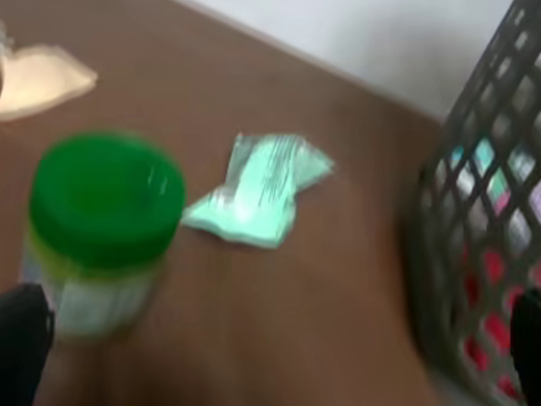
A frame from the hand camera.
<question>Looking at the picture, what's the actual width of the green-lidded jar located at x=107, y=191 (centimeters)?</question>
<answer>5.7 centimeters</answer>
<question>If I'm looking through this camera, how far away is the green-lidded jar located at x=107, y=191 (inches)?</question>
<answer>8.2 inches</answer>
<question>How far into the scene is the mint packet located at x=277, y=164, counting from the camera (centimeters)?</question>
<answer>32.5 centimeters</answer>
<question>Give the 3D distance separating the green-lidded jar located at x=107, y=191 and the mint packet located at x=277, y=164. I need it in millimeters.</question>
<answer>139 millimeters</answer>
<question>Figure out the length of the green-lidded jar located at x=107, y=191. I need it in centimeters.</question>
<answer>9.8 centimeters</answer>
